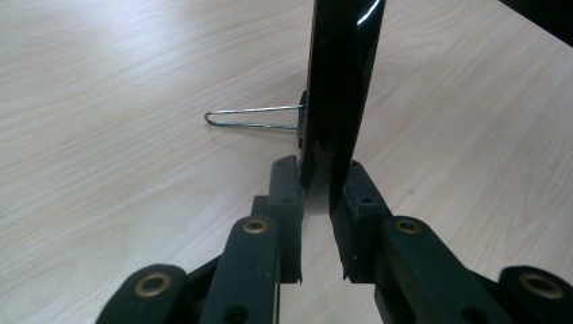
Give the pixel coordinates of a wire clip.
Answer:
[253,118]

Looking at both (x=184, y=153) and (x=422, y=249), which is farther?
(x=184, y=153)

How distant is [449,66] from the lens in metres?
0.323

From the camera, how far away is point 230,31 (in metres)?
0.277

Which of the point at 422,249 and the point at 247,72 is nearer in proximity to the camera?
the point at 422,249

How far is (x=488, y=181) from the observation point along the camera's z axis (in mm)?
249

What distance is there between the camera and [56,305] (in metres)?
0.146

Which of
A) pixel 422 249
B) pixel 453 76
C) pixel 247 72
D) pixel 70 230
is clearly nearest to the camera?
pixel 422 249

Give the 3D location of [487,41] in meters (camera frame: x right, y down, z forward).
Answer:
(0.254, -0.154, 0.369)

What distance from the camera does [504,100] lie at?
0.312 m

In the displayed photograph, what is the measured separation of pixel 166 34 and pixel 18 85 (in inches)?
4.53

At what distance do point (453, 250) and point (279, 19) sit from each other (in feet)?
0.865

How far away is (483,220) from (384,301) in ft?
0.663

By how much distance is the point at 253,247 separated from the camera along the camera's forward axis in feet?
0.214

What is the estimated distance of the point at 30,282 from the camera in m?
0.149

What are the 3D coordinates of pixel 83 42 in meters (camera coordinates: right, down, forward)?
(-0.164, -0.097, 0.235)

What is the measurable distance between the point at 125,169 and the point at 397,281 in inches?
7.14

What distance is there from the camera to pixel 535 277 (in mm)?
57
